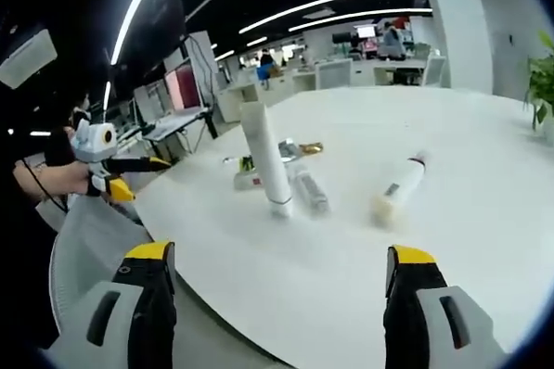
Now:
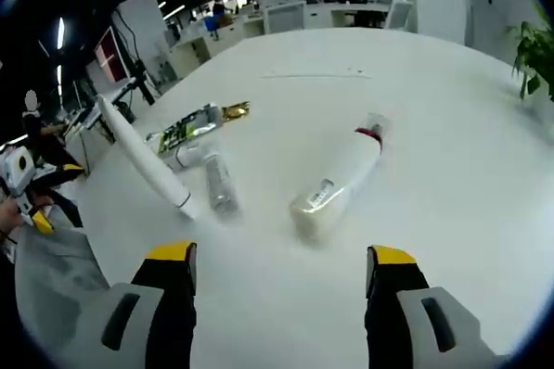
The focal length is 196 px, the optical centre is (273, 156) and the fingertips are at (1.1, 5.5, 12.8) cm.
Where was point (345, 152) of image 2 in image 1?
[403, 170]
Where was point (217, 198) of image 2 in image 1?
[318, 197]
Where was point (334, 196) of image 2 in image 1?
[400, 195]
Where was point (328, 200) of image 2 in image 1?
[397, 197]
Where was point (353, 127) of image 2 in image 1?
[405, 157]
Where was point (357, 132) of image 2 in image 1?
[409, 160]
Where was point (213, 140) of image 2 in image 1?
[300, 164]
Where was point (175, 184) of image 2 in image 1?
[286, 183]
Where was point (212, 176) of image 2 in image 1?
[309, 184]
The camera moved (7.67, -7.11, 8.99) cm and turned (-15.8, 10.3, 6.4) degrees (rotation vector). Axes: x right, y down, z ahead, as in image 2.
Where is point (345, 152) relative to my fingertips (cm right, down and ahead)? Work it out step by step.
Same point in image 1: (403, 170)
Lens distortion: noticeable, but triangulation still works here
With the camera's turn undone = (403, 170) rotated by (15.8, -10.3, -6.4) degrees = (358, 105)
Disparity in y = 105 - 152 = -47 px
Pixels from centre = 105 - 156 = -51 px
Depth = (focal length · move down - pixels from centre · move ahead) / disparity = (196 · (-7.11) - (-51) · 8.99) / (-47) = (-1393.56 - (-458.49)) / (-47) = -935.07 / (-47) = 19.9 cm
Right of the camera ≈ 7.7 cm
Down from the camera ≈ -0.4 cm
From the fingertips = (right, down, depth) - fingertips = (7.7, -0.4, 19.9) - (1.1, 5.5, 12.8) = (6.6, -5.9, 7.1) cm
Between the fingers? no
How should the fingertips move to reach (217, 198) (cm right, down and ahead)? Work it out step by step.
Same point in image 1: (318, 197)
Lens distortion: small
With the camera's turn undone = (318, 197) rotated by (15.8, -10.3, -6.4) degrees = (283, 139)
Disparity in x = 283 - 217 = 66 px
Pixels from centre = 283 - 273 = 10 px
Depth = (focal length · move right - pixels from centre · move ahead) / disparity = (196 · 7.67 - 10 · 8.99) / 66 = (1503.32 - 89.9) / 66 = 1413.42 / 66 = 21.4 cm
Right of the camera ≈ -6.4 cm
Down from the camera ≈ 4.9 cm
From the fingertips = (right, down, depth) - fingertips = (-6.4, 4.9, 21.4) - (1.1, 5.5, 12.8) = (-7.5, -0.6, 8.6) cm
Between the fingers? no
